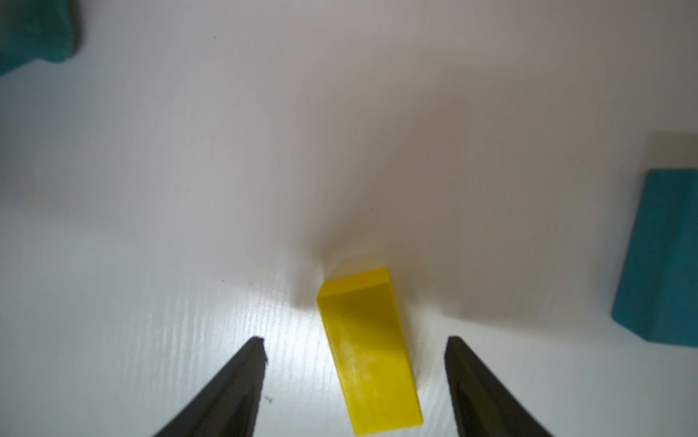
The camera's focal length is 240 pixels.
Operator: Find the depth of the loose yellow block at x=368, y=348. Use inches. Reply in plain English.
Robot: Its depth is about 3.9 inches.
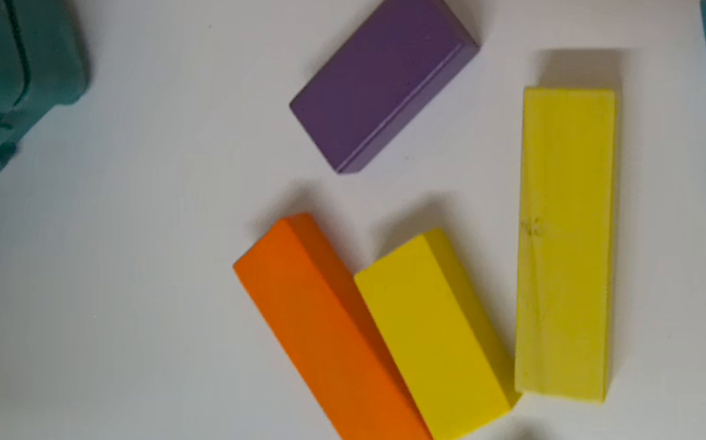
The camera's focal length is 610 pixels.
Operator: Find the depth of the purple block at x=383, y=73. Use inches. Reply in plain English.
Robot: Its depth is about 7.9 inches.
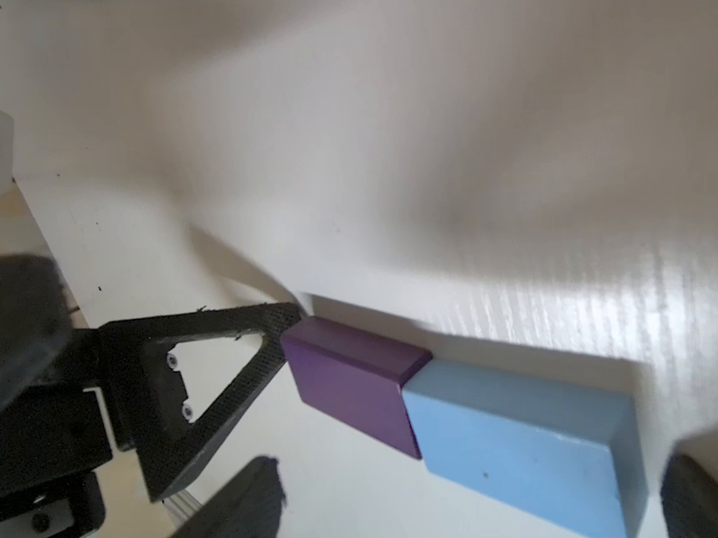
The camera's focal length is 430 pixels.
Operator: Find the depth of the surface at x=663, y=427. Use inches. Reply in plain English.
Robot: Its depth is about 3.3 inches.
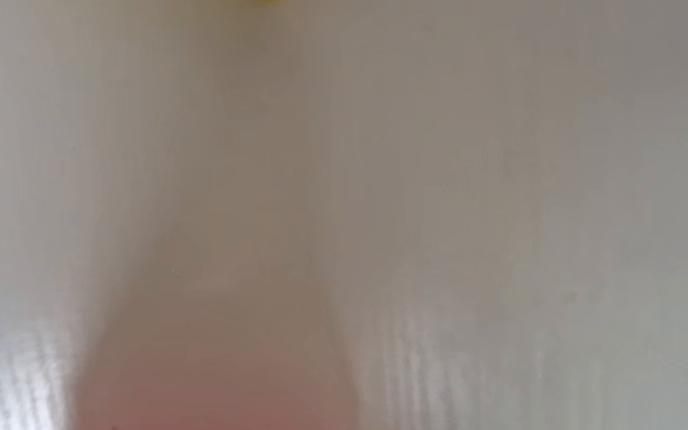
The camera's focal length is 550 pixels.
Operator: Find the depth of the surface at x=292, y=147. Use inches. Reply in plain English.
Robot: Its depth is about 3.8 inches.
